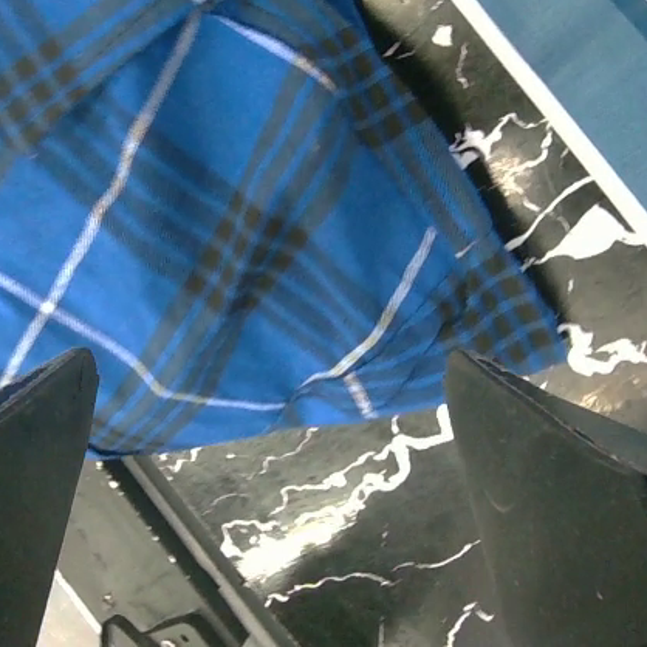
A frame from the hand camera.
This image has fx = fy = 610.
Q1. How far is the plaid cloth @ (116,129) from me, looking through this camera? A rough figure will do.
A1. 19 cm from the camera.

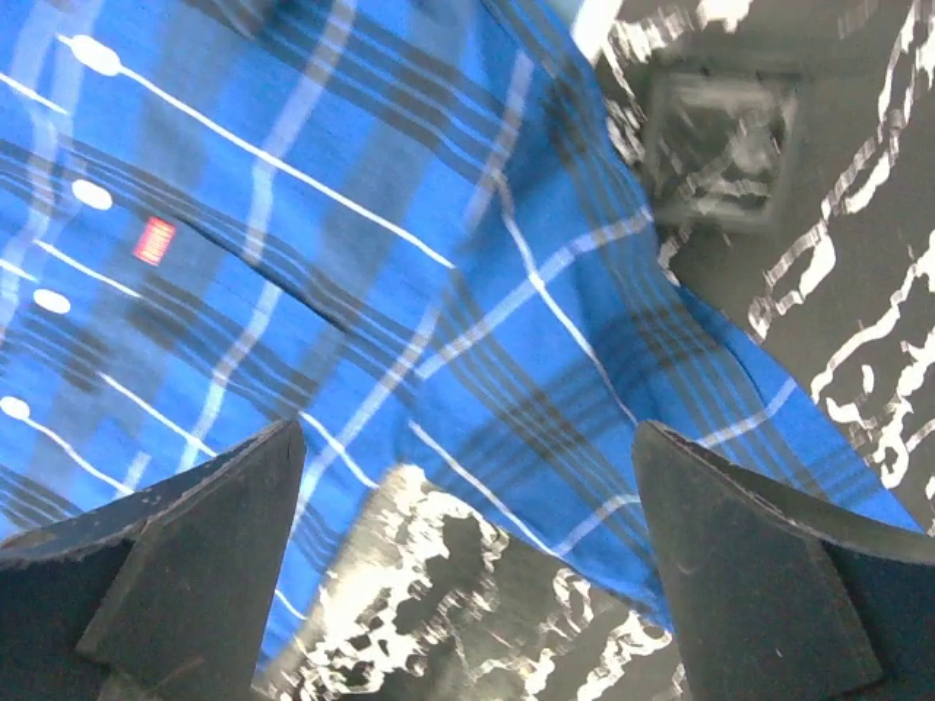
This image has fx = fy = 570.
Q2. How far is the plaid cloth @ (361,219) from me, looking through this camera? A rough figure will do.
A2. 30 cm from the camera.

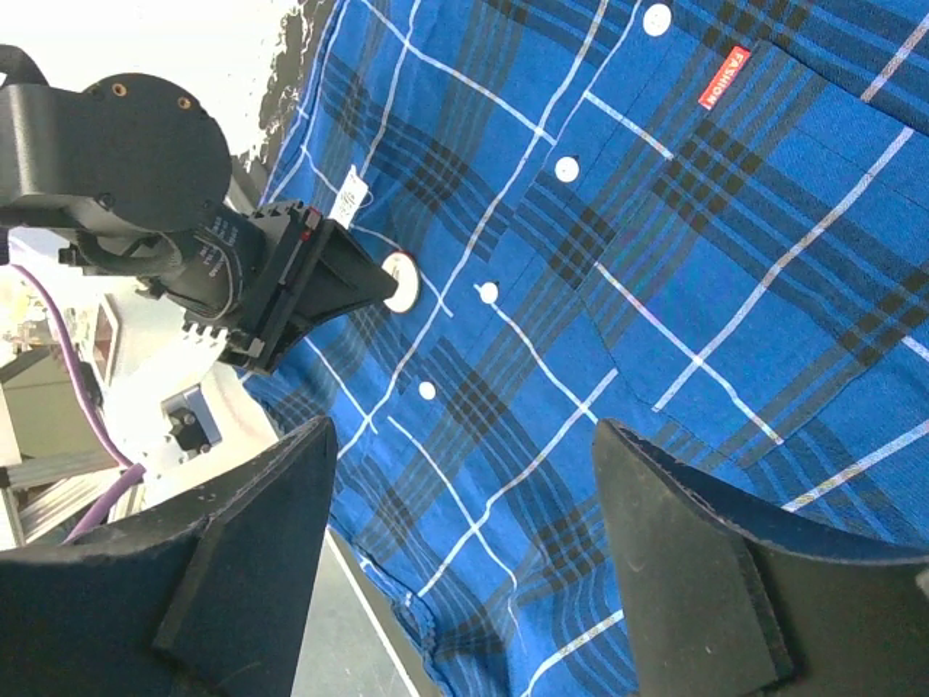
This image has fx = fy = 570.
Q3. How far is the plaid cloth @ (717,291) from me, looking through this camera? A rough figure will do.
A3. 26 cm from the camera.

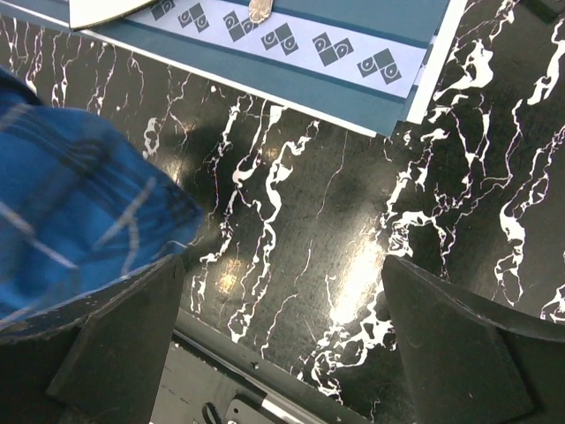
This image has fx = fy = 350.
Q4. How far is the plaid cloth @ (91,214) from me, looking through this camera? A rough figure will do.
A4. 22 cm from the camera.

